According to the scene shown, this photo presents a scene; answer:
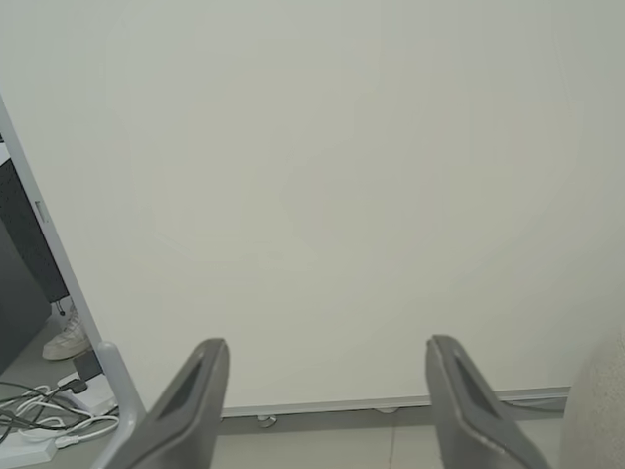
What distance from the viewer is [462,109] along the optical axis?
2.007 feet

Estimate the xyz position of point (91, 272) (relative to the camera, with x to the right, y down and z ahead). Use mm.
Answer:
(-351, 61, 772)

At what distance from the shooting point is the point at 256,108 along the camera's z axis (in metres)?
0.65

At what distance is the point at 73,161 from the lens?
707mm

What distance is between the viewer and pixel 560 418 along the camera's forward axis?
72.6 cm

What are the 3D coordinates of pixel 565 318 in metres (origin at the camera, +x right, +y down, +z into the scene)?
(0.361, 0.120, 0.683)

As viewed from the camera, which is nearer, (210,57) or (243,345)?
(210,57)

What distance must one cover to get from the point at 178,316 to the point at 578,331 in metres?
0.60

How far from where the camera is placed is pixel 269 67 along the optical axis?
24.62 inches

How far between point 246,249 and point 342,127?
0.738 feet

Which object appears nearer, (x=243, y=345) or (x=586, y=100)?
(x=586, y=100)

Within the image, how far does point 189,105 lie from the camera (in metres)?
0.66

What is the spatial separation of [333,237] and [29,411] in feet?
2.80

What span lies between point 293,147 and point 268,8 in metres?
0.17

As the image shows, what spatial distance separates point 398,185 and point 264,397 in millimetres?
421

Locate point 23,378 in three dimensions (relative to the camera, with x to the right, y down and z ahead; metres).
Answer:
(-0.765, 0.379, 1.261)

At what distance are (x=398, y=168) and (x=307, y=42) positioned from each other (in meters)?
0.19

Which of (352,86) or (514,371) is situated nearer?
(352,86)

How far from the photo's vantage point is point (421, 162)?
641 mm

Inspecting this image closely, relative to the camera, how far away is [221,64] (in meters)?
0.63

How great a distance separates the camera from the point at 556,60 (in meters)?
0.58
